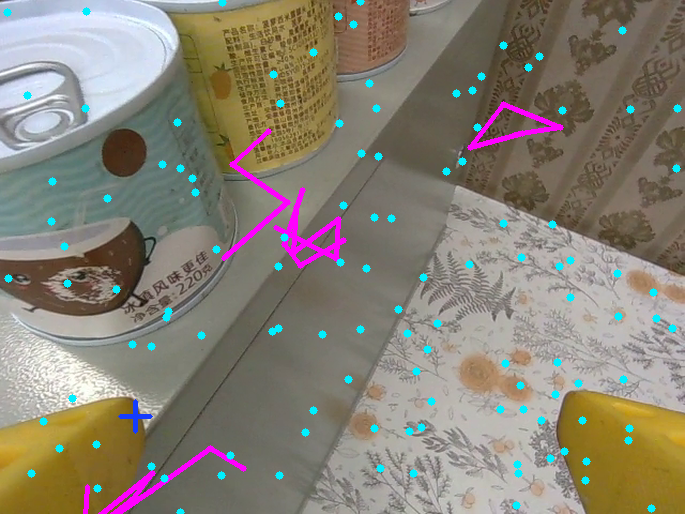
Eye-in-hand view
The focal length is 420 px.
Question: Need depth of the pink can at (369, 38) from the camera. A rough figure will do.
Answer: The depth is 7 in.

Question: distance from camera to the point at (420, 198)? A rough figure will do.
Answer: The point at (420, 198) sits about 12 in away.

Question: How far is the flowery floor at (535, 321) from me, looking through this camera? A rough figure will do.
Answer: 20 in.

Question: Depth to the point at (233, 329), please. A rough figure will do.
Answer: I'd say 5 in.

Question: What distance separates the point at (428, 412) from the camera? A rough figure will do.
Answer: Its depth is about 18 in.

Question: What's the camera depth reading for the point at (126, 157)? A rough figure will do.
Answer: About 3 in.

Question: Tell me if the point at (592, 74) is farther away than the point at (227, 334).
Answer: yes

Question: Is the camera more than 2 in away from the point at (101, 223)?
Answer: yes

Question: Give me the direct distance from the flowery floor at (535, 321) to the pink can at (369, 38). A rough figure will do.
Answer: Straight line: 17 in.

